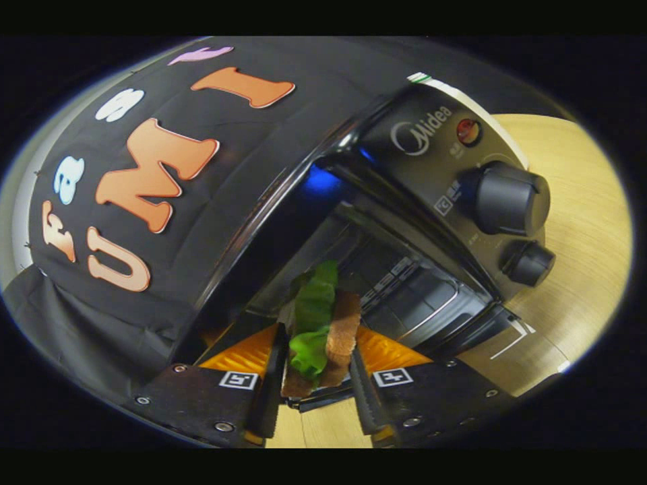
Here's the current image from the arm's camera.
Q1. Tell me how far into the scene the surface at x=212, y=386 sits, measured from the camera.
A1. 0.057 m.

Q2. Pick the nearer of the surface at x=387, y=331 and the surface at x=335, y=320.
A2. The surface at x=335, y=320.

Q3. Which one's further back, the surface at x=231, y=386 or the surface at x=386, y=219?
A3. The surface at x=386, y=219.

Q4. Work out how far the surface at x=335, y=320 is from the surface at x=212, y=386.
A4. 0.070 m.

